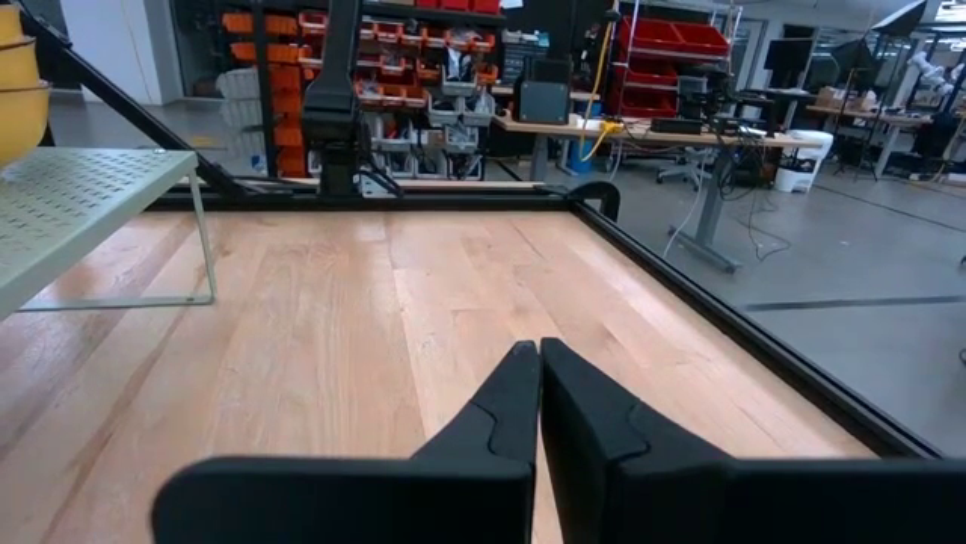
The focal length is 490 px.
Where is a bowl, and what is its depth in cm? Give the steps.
Position in the image: (24, 103)
Edge pixels: (24, 88), (24, 154)
Apparent span = 154 - 88 = 66 px
True span ≈ 4.0 cm
Depth = focal length × true span / apparent span = 490 × 4.0 / 66 = 29.7 cm
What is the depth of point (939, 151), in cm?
473.9
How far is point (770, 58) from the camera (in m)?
4.141
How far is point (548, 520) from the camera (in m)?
0.275
